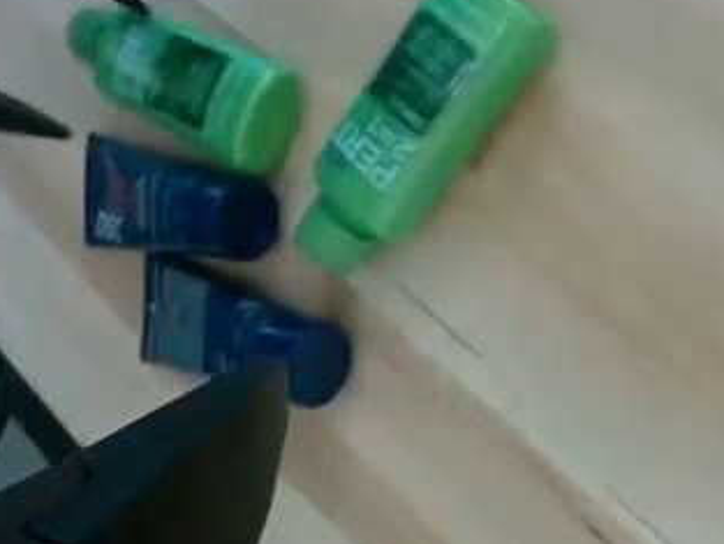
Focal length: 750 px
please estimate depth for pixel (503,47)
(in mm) ~194 mm
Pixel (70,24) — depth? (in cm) ~30.5 cm
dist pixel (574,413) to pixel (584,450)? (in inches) ~0.4 in
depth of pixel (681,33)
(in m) ~0.190 m
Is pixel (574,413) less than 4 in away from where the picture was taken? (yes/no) no
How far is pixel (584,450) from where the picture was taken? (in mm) ~213 mm
